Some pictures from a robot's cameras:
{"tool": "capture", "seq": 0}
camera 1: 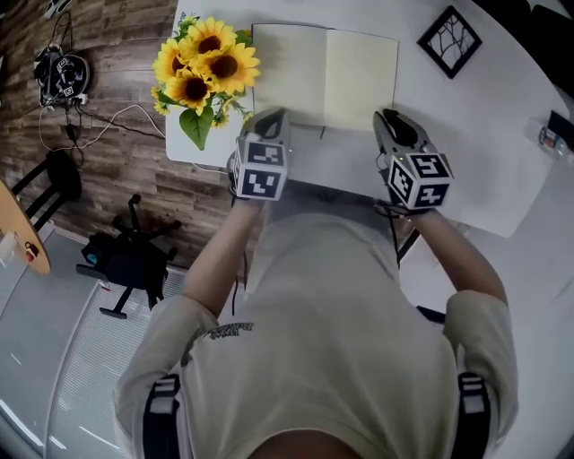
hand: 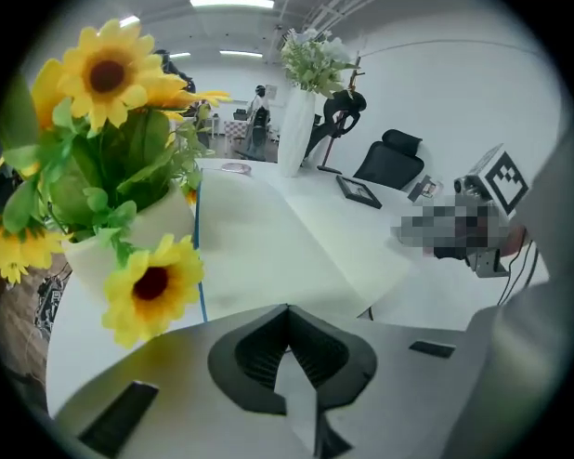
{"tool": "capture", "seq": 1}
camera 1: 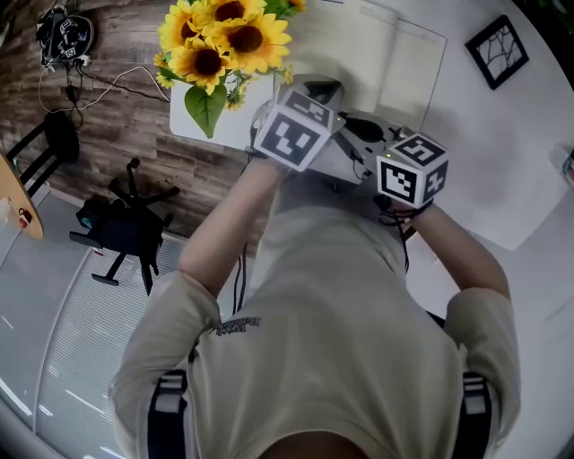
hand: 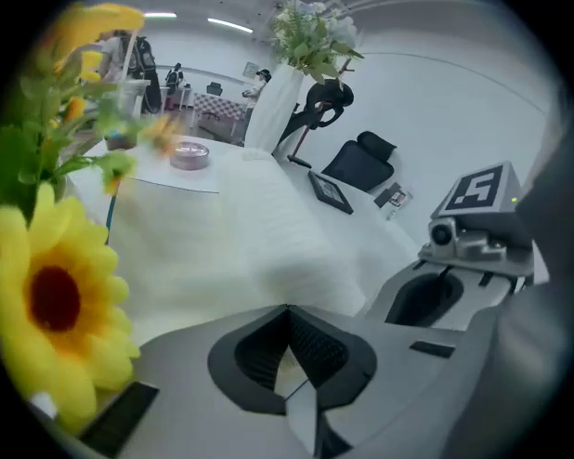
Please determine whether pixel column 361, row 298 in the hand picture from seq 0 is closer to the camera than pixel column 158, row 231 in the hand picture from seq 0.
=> Nope.
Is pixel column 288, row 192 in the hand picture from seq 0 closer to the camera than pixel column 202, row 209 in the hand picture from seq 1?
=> Nope.
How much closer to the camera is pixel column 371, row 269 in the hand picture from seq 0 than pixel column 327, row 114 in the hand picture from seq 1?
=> 51.9 inches.
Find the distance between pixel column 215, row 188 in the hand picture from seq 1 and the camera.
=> Around 7.3 inches.
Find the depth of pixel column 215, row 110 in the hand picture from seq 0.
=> Around 155.3 inches.
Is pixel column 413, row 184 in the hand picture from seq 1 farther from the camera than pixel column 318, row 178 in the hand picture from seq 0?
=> Yep.
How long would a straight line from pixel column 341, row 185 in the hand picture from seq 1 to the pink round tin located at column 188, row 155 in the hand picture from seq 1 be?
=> Around 20.9 inches.
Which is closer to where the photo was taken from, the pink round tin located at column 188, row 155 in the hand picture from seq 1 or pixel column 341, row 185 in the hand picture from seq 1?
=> The pink round tin located at column 188, row 155 in the hand picture from seq 1.
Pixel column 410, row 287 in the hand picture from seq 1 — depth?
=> Around 3.4 inches.
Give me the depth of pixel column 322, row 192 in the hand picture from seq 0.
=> Around 13.1 inches.
